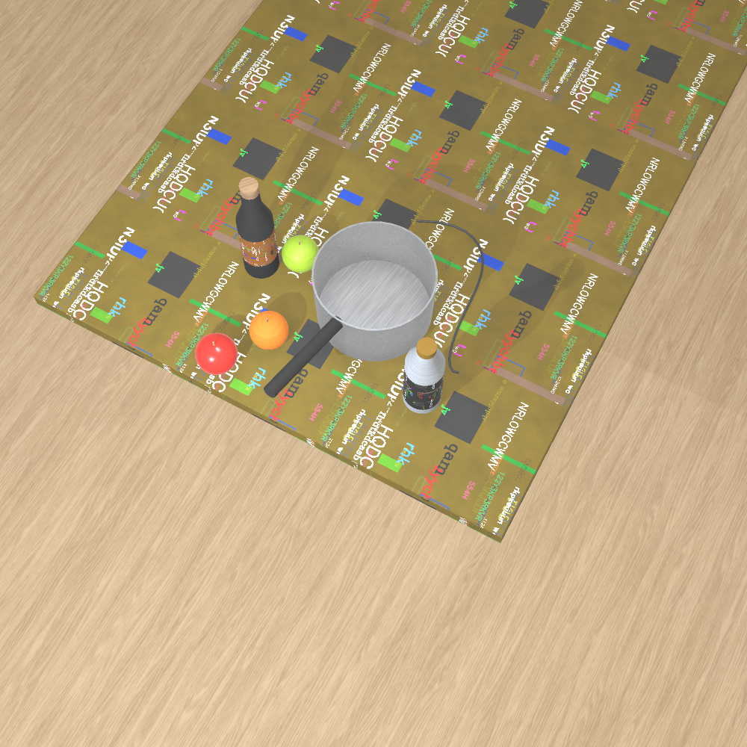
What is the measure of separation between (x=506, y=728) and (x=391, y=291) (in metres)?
1.09

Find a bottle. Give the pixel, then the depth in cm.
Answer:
[423, 376], 169.1 cm

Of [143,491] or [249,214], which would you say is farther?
[143,491]

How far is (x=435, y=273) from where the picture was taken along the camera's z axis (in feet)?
5.86

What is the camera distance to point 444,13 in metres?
2.17

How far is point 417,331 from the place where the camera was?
1.81 m

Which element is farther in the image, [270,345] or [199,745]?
[199,745]

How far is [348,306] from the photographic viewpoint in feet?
6.19

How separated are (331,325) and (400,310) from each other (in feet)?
0.59

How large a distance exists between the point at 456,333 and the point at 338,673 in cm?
98.9

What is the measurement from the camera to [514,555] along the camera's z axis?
2613mm

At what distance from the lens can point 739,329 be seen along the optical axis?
9.407 feet

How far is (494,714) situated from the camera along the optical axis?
2.46m

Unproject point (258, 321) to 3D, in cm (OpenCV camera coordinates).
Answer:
(-18.5, -8.4, 181.4)

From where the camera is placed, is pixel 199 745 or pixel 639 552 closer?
pixel 199 745

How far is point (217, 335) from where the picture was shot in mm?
1804

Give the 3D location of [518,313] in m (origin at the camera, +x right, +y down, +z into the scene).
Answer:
(0.243, -0.101, 1.887)

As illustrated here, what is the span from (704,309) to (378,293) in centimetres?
130.3
